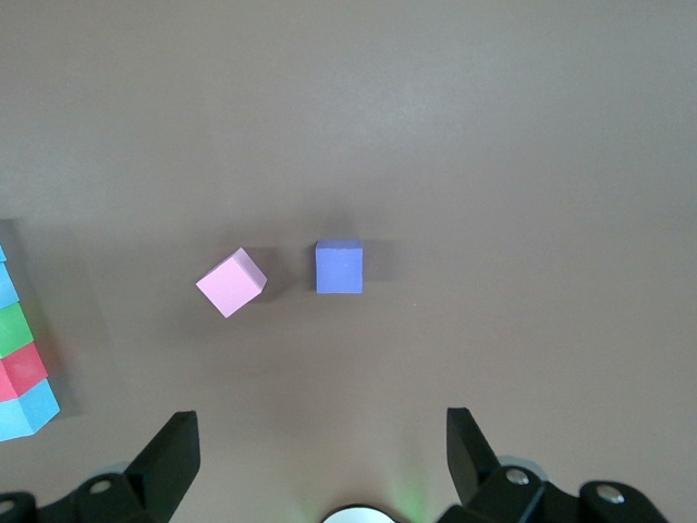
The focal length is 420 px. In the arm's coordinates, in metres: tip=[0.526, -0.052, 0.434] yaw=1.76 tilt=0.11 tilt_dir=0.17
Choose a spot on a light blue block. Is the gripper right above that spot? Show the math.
Light blue block: at (338, 256)
Going straight down, the gripper lands at: (340, 234)
Offset right in the picture: about -0.003 m
Offset up in the picture: about -0.020 m
Picture right, in the arm's axes = (cos(yaw), sin(yaw)) = (cos(1.76), sin(1.76)) = (-0.188, 0.982)
Picture up, in the arm's axes = (-sin(yaw), cos(yaw)) = (-0.982, -0.188)
Move = offset right * picture right + offset up * picture up = -0.003 * (-0.188, 0.982) + (-0.020) * (-0.982, -0.188) = (0.020, 0.001) m
Target = tip + move = (0.526, -0.052) + (0.020, 0.001) = (0.546, -0.051) m
Distance to move = sqrt(0.020^2 + 0.001^2) = 0.02002 m
Lined up (within 0.02 m)? 0.02002 >= 0.02, so no
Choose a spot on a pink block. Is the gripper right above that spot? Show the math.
Pink block: at (235, 282)
Going straight down, the gripper lands at: (340, 234)
Offset right in the picture: about -0.134 m
Offset up in the picture: about -0.051 m
Picture right, in the arm's axes = (cos(yaw), sin(yaw)) = (cos(1.76), sin(1.76)) = (-0.188, 0.982)
Picture up, in the arm's axes = (-sin(yaw), cos(yaw)) = (-0.982, -0.188)
Move = offset right * picture right + offset up * picture up = -0.134 * (-0.188, 0.982) + (-0.051) * (-0.982, -0.188) = (0.075, -0.122) m
Target = tip + move = (0.526, -0.052) + (0.075, -0.122) = (0.601, -0.174) m
Distance to move = sqrt(0.075^2 + (-0.122)^2) = 0.143 m
Lined up (within 0.02 m)? 0.143 >= 0.02, so no
